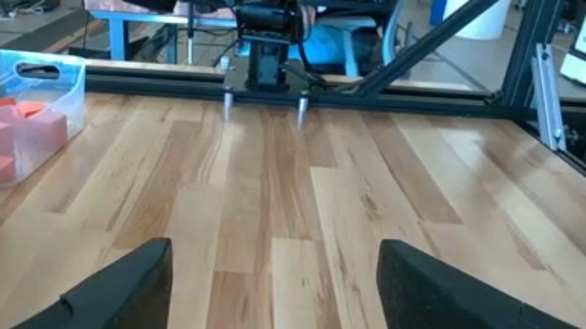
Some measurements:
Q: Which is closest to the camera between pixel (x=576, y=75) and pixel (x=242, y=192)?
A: pixel (x=242, y=192)
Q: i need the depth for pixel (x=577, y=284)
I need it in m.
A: 0.407
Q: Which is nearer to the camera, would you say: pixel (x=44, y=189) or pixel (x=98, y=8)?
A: pixel (x=44, y=189)
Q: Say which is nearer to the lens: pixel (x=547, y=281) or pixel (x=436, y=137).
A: pixel (x=547, y=281)
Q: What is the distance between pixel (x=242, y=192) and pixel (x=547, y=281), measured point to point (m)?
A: 0.268
